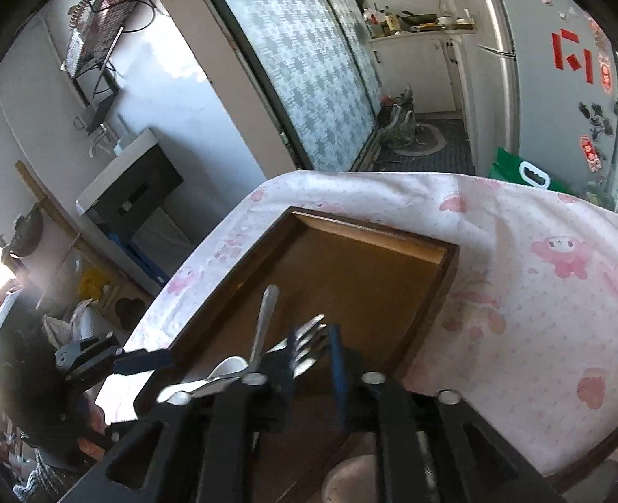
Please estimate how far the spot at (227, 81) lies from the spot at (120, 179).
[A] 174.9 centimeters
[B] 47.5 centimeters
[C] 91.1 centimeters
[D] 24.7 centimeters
[B] 47.5 centimeters
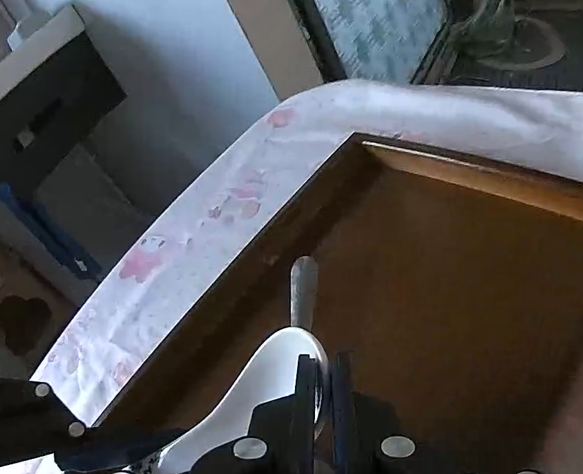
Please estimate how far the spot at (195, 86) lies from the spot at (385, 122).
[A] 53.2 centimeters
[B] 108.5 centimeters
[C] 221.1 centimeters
[A] 53.2 centimeters
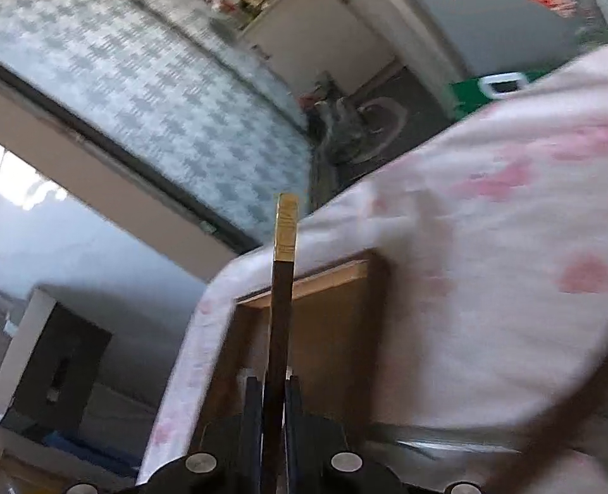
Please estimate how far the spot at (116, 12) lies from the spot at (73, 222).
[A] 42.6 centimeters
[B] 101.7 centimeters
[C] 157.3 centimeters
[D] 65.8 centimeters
[B] 101.7 centimeters
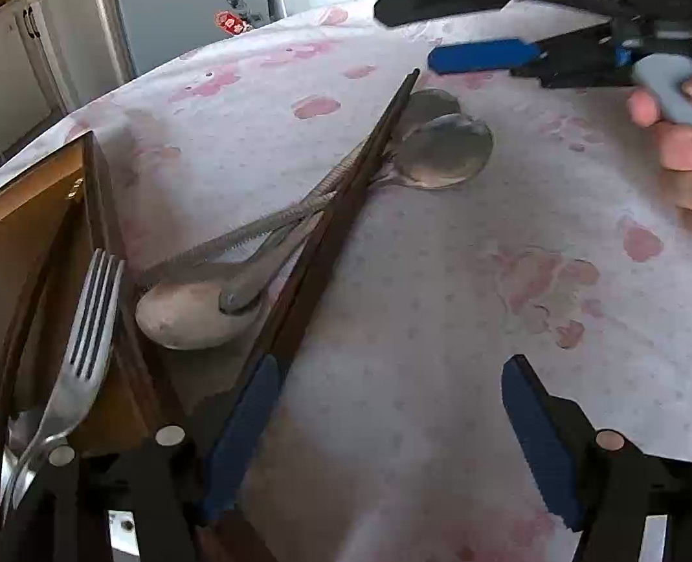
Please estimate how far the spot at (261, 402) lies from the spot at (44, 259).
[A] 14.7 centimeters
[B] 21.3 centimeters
[A] 14.7 centimeters
